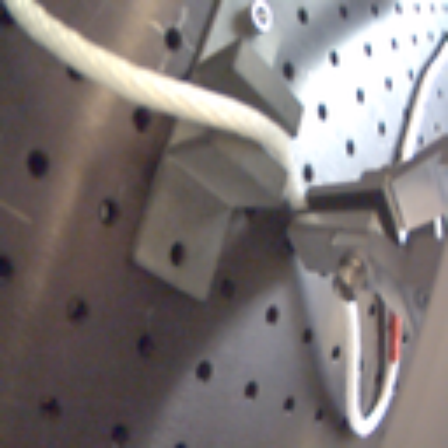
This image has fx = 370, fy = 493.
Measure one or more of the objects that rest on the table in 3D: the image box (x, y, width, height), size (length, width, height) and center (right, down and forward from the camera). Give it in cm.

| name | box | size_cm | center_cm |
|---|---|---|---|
| gray metal bracket | [133, 133, 154, 168] | [3.4, 2.9, 2.8] | [-0.6, -0.1, 11.2] |

